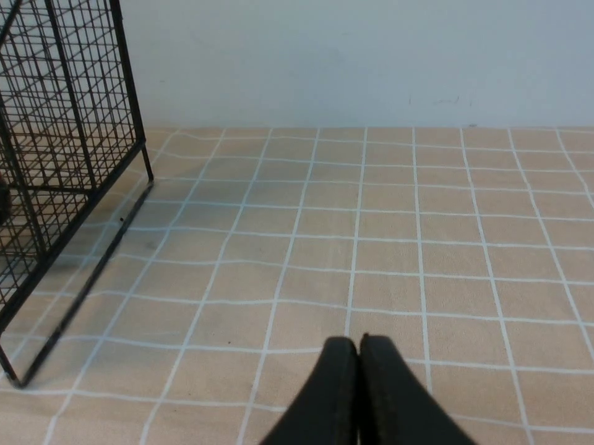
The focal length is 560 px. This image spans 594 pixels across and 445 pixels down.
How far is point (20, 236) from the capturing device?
0.458 metres

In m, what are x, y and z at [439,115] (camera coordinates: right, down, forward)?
(0.152, -0.115, 0.595)

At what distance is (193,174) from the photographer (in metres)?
0.535

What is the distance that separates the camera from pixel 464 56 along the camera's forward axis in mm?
555

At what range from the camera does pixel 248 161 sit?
1.815ft

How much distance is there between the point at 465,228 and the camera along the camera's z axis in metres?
0.435

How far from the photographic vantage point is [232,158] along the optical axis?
56.0 centimetres

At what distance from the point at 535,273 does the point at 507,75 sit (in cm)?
26.2

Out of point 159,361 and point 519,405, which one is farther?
point 159,361

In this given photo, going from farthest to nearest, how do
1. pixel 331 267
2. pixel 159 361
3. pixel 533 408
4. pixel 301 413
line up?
pixel 331 267 → pixel 159 361 → pixel 533 408 → pixel 301 413

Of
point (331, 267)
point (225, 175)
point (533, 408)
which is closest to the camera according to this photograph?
point (533, 408)

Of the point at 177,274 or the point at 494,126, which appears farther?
the point at 494,126

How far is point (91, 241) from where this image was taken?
44.7cm

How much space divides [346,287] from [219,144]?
10.38 inches

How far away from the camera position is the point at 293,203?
483 mm

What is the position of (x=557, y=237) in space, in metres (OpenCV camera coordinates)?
(0.201, 0.011, 0.420)

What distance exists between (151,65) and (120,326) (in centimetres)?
32.6

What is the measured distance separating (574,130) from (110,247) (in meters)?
0.469

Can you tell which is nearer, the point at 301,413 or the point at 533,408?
the point at 301,413

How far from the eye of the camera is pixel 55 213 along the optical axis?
17.75 inches

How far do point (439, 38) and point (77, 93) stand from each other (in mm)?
364

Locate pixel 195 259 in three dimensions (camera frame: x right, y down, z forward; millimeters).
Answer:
(-74, 28, 421)

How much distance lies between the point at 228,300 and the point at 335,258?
8.5cm
